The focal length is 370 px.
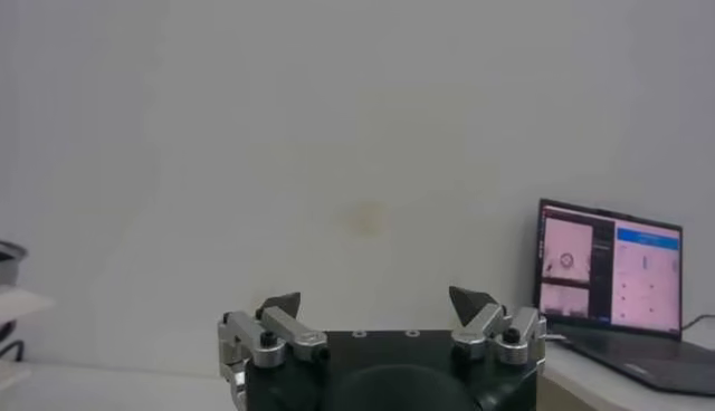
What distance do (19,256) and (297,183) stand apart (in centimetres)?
39.9

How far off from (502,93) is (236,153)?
542 mm

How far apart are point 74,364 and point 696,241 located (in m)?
1.301

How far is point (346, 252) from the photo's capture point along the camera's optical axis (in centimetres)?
68.9

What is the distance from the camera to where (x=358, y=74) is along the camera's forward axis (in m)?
0.694

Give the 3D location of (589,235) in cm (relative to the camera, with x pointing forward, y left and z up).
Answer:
(76.0, -47.6, -4.7)

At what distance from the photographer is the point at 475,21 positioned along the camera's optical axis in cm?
74.1

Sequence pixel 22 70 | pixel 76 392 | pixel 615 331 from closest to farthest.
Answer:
1. pixel 76 392
2. pixel 22 70
3. pixel 615 331

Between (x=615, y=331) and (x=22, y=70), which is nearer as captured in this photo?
(x=22, y=70)

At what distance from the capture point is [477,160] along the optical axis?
744 millimetres

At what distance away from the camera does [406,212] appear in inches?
28.06

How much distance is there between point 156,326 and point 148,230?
0.538 ft

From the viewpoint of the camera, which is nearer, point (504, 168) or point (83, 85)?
point (83, 85)

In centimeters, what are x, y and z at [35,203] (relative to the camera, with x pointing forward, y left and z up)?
(60.5, 54.0, 1.4)

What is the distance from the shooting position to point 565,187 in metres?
0.788

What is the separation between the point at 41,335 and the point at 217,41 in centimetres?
56.6

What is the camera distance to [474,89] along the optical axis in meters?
0.743

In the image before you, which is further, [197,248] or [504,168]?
[504,168]

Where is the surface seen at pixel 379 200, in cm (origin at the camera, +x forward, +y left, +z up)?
(70.2, -3.6, 2.3)

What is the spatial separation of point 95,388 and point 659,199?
45.66 inches

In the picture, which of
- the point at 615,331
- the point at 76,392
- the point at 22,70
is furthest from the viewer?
the point at 615,331

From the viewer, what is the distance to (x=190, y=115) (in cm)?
63.7

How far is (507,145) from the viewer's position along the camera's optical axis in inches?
29.85
